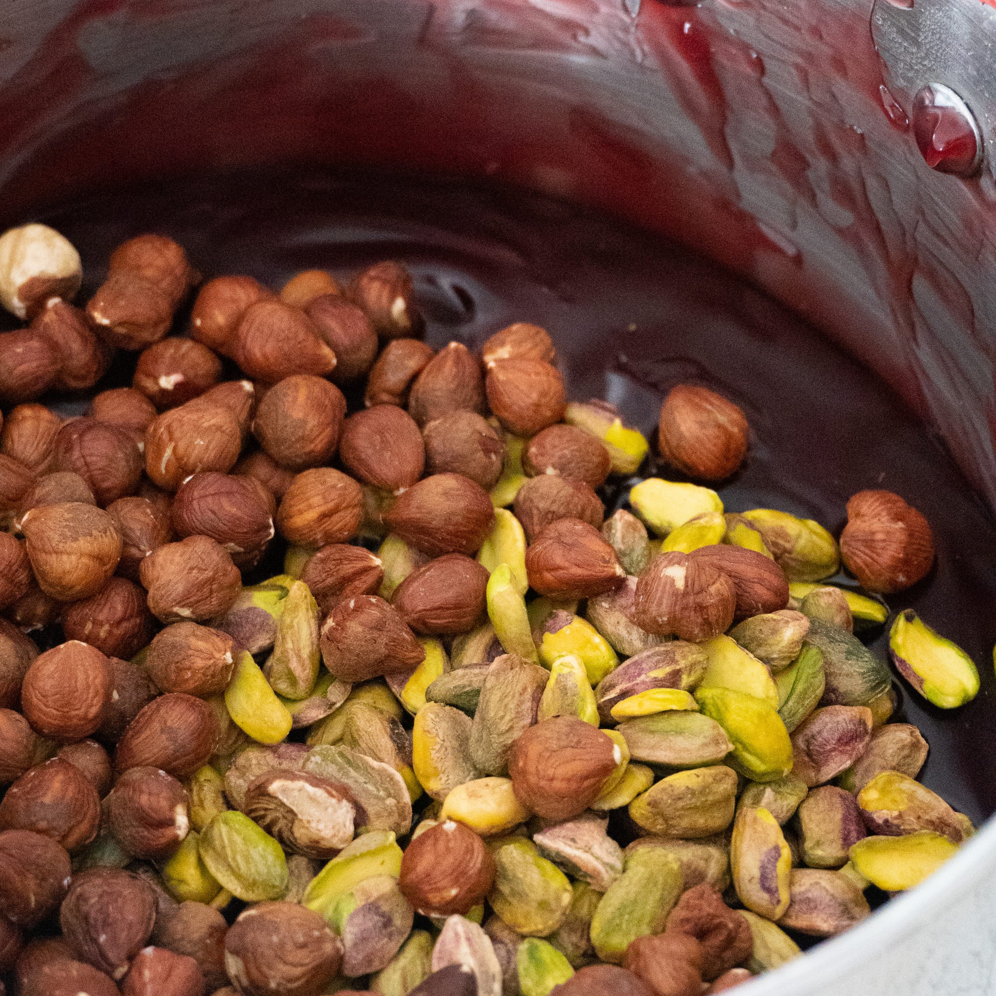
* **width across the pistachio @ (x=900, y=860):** 8 millimetres
